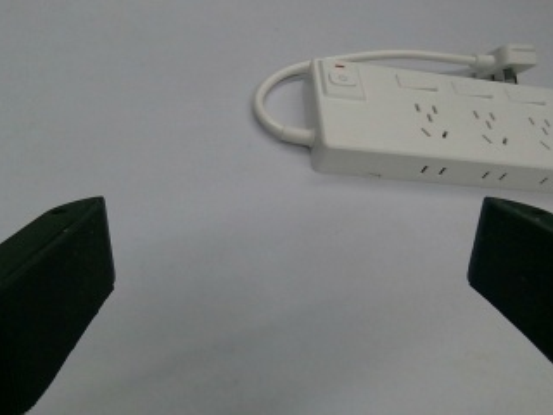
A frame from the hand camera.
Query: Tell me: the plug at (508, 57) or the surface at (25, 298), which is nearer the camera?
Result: surface at (25, 298)
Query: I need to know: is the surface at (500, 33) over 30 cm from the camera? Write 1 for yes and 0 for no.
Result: 1
